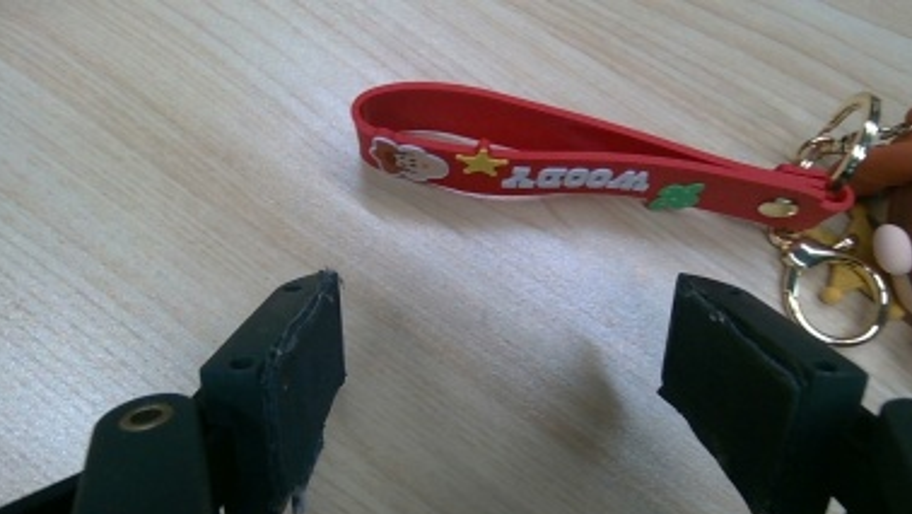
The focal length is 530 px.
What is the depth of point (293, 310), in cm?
7.8
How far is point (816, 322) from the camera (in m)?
0.12
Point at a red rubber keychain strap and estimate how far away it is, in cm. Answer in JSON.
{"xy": [510, 155], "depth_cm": 10.7}
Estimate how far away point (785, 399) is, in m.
0.07
